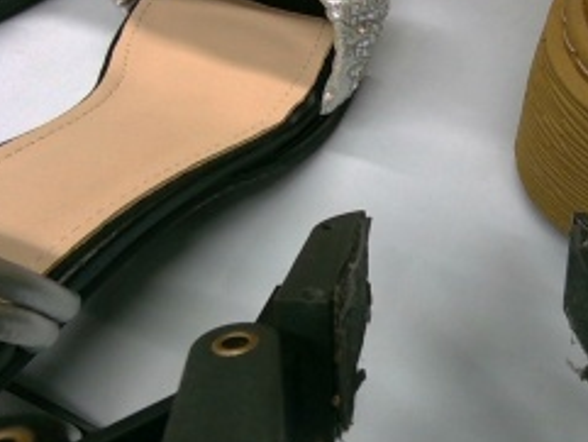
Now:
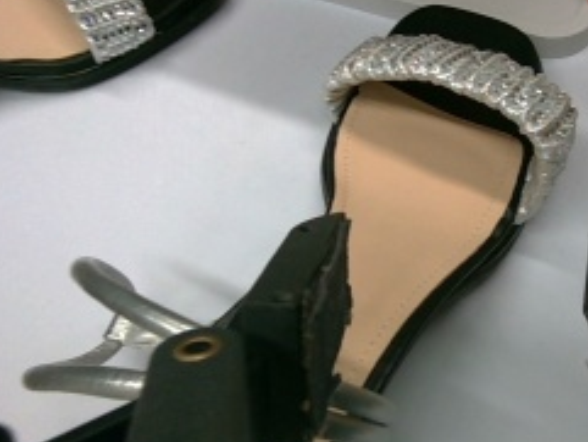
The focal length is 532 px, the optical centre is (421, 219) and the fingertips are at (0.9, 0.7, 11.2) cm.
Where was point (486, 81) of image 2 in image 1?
out of view
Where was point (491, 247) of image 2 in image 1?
[284, 134]
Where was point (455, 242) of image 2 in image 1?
[234, 127]
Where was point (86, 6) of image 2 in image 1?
out of view
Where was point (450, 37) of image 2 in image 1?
out of view
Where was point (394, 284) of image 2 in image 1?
[136, 167]
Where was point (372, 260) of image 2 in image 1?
[120, 145]
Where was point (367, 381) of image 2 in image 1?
[53, 269]
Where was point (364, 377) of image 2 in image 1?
[49, 264]
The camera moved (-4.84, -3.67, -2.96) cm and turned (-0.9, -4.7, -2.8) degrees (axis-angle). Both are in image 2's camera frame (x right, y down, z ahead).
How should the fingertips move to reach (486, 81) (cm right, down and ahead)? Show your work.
In image 1: out of view, so can't triangulate
Depth ≈ 17.2 cm
Right of the camera = (x - centre x) × depth / focal length = (486 - 421) × 17.2 / 532 = 2.1 cm
Down from the camera = (y - centre y) × depth / focal length = (81 - 219) × 17.2 / 532 = -4.5 cm
Offset = (right, down, depth) - fingertips = (2.1, -4.5, 17.2) - (0.9, 0.7, 11.2) = (1.2, -5.2, 6.0) cm
Between the fingers? no
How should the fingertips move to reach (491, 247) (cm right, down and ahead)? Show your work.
In image 1: (284, 134)
Lens distortion: small
Without the rotation = (284, 134) rotated by (0.9, 4.7, 2.8) degrees = (334, 121)
Disparity in x = 334 - 491 = -157 px
Pixels from centre = 334 - 421 = -87 px
Depth = (focal length × move right - pixels from centre × move ahead) / disparity = (532 × (-4.84) - (-87) × (-2.96)) / (-157) = (-2574.88 - 257.52) / (-157) = -2832.4 / (-157) = 18.0 cm
Right of the camera = (x - centre x) × depth / focal length = (491 - 421) × 18.0 / 532 = 2.4 cm
Down from the camera = (y - centre y) × depth / focal length = (247 - 219) × 18.0 / 532 = 0.9 cm
Offset = (right, down, depth) - fingertips = (2.4, 0.9, 18.0) - (0.9, 0.7, 11.2) = (1.5, 0.2, 6.8) cm
Between the fingers? no
